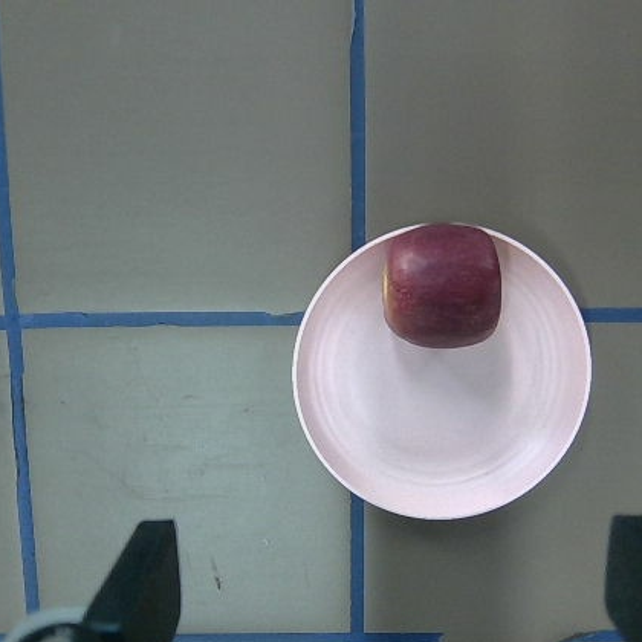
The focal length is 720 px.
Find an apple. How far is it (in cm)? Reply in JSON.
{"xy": [445, 285], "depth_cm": 41.2}
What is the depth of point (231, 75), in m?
0.47
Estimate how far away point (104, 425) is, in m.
0.51
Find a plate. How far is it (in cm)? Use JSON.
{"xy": [442, 421], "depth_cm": 49.9}
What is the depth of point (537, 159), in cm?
47.9
